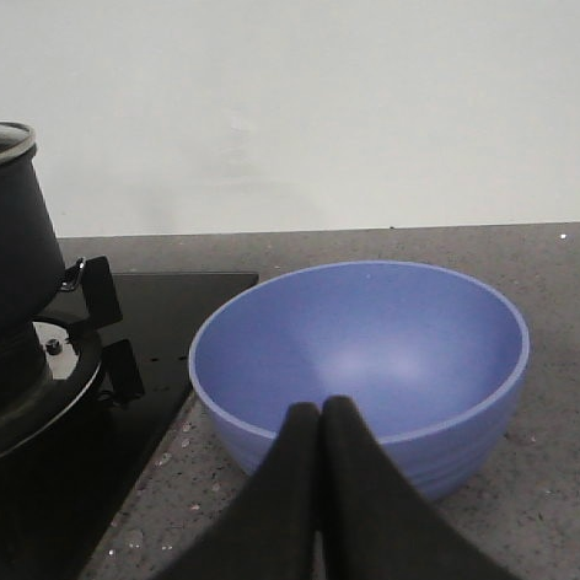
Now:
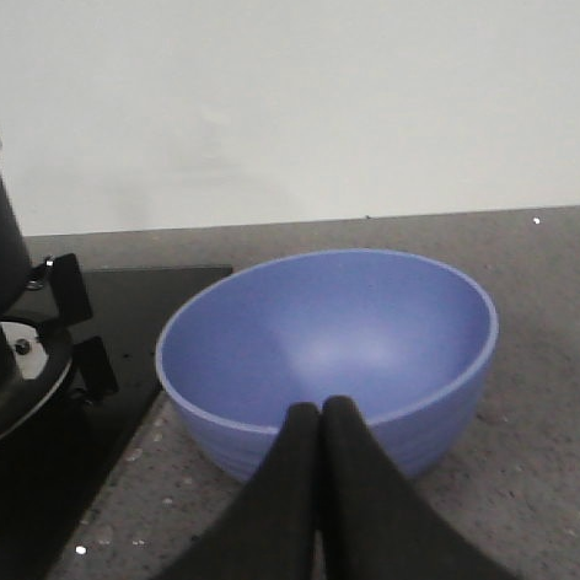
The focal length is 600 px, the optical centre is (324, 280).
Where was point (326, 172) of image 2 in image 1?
[353, 182]
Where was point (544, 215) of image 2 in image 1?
[570, 230]
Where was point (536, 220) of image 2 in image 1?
[562, 235]
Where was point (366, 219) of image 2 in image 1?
[391, 229]
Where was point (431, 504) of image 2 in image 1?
[459, 522]
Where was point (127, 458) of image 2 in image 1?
[155, 463]
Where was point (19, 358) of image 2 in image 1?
[49, 358]
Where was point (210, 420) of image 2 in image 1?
[246, 432]
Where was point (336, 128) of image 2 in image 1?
[364, 138]
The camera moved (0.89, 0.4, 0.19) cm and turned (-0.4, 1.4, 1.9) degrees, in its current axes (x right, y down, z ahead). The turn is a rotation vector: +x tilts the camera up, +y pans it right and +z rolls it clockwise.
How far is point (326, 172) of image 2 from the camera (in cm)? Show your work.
Match in image 1: (353, 182)
Lens distortion: small
Without the rotation = (353, 182) rotated by (0.4, -1.4, -1.9) degrees = (335, 177)
Disparity in x = 335 − 326 = 9 px, too small to triangulate
Depth ≈ 56.5 cm
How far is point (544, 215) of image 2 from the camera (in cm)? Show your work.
Match in image 1: (570, 230)
Lens distortion: small
Without the rotation = (570, 230) rotated by (0.4, -1.4, -1.9) degrees = (551, 218)
Disparity in x = 551 − 544 = 7 px, too small to triangulate
Depth ≈ 52.4 cm
